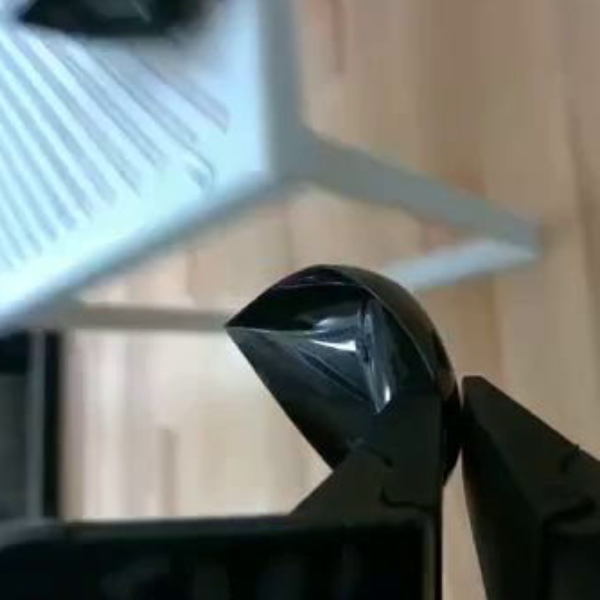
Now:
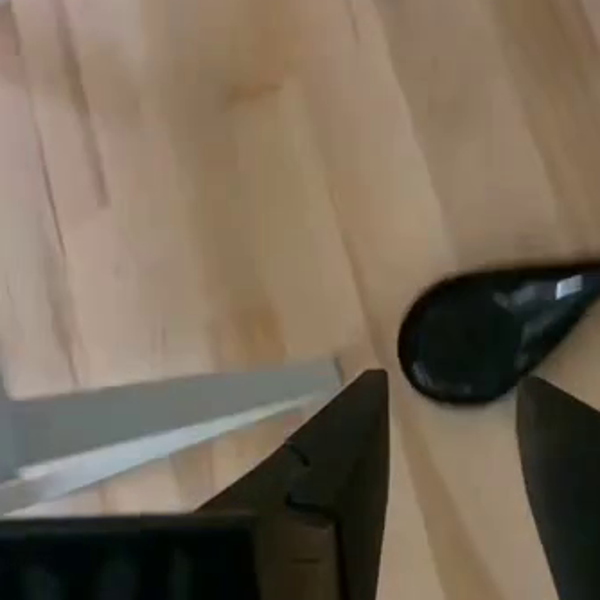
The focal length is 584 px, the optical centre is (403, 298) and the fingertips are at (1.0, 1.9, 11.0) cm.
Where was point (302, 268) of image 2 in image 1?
[520, 141]
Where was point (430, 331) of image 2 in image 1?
out of view
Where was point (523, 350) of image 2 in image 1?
out of view
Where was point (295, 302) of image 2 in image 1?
[507, 174]
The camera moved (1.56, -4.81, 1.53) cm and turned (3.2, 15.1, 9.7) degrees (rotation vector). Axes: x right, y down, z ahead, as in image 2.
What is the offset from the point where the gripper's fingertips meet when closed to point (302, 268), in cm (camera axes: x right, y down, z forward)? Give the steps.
Match in image 1: (520, 141)
Lens distortion: small
With the camera's turn undone = (520, 141) rotated by (-3.2, -15.1, -9.7) degrees = (340, 173)
Parallax in y = 173 - 268 = -95 px
Pixels from centre = 173 - 298 = -125 px
Depth = (focal length × move down - pixels from centre × move ahead) / parallax = (584 × (-4.81) - (-125) × 1.53) / (-95) = (-2809.04 - (-191.25)) / (-95) = -2617.79 / (-95) = 27.6 cm
Right of the camera = (x - centre x) × depth / focal length = (302 - 403) × 27.6 / 584 = -4.8 cm
Down from the camera = (y - centre y) × depth / focal length = (268 - 298) × 27.6 / 584 = -1.4 cm
From the fingertips = (right, down, depth) - fingertips = (-4.8, -1.4, 27.6) - (1.0, 1.9, 11.0) = (-5.8, -3.3, 16.6) cm
Is that point where the fingertips would close? no
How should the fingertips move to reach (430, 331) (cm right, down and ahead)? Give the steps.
Match in image 1: out of view, so can't triangulate
Depth ≈ 23.0 cm
Right of the camera = (x - centre x) × depth / focal length = (430 - 403) × 23.0 / 584 = 1.1 cm
Down from the camera = (y - centre y) × depth / focal length = (331 - 298) × 23.0 / 584 = 1.3 cm
From the fingertips = (right, down, depth) - fingertips = (1.1, 1.3, 23.0) - (1.0, 1.9, 11.0) = (0.1, -0.6, 12.0) cm
Is that point where the fingertips would close? no
